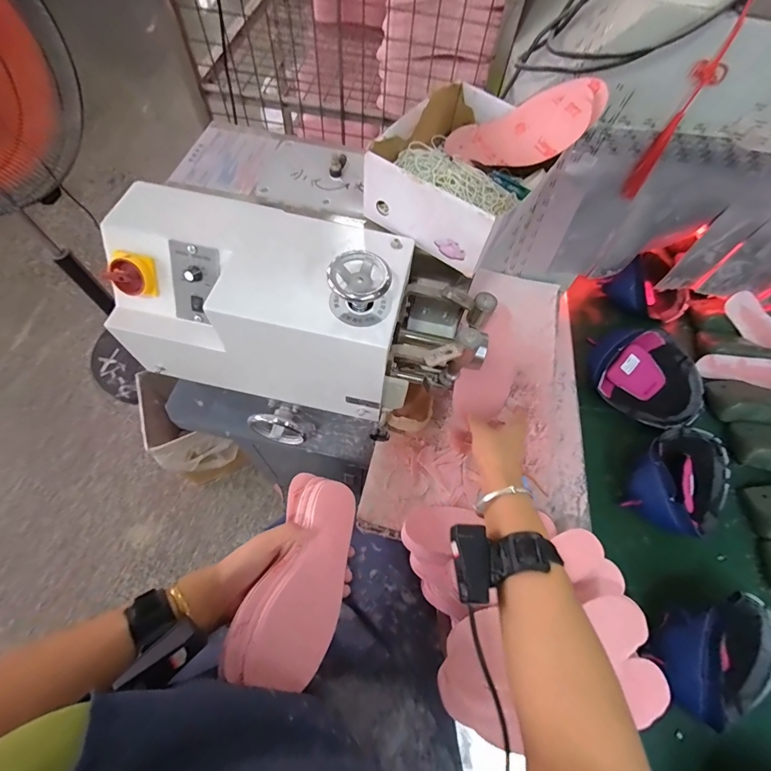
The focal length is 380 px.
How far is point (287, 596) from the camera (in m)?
0.40
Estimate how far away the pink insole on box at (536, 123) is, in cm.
51.6
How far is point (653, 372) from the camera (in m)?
0.67
